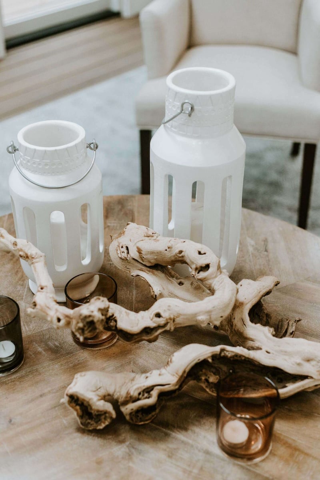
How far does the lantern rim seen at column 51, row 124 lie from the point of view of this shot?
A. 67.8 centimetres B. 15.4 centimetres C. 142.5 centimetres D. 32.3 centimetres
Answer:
C
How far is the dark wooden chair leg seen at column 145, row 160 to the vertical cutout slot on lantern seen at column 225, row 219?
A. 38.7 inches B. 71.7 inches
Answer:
A
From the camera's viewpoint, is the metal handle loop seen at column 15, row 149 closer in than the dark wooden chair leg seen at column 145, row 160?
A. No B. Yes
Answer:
B
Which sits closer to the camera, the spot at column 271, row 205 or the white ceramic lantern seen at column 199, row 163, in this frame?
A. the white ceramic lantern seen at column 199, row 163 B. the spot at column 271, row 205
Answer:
A
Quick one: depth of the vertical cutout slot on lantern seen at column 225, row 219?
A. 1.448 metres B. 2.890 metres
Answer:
A
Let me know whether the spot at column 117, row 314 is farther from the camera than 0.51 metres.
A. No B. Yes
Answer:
B
